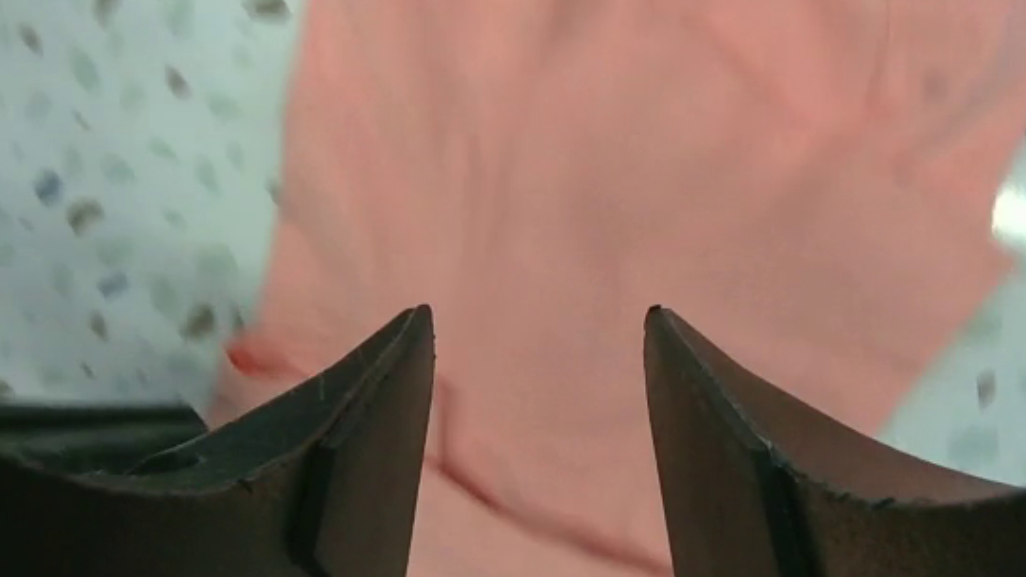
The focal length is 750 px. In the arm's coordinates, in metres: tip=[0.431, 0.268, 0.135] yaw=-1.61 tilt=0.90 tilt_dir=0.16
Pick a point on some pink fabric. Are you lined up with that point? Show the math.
Pink fabric: pixel (727, 87)
Where the gripper would land, going straight down: (622, 287)
Gap right in the picture: about 0.036 m
Gap up in the picture: about 0.068 m
Picture right, in the arm's axes = (cos(yaw), sin(yaw)) = (cos(-1.61), sin(-1.61)) = (-0.039, -0.999)
Picture up, in the arm's axes = (-sin(yaw), cos(yaw)) = (0.999, -0.039)
Move = gap right * picture right + gap up * picture up = 0.036 * (-0.039, -0.999) + 0.068 * (0.999, -0.039) = (0.067, -0.039) m
Target = tip + move = (0.431, 0.268) + (0.067, -0.039) = (0.498, 0.229) m
Length of the move = sqrt(0.067^2 + (-0.039)^2) = 0.078 m
Lined up (within 0.02 m)? 0.078 >= 0.02, so no
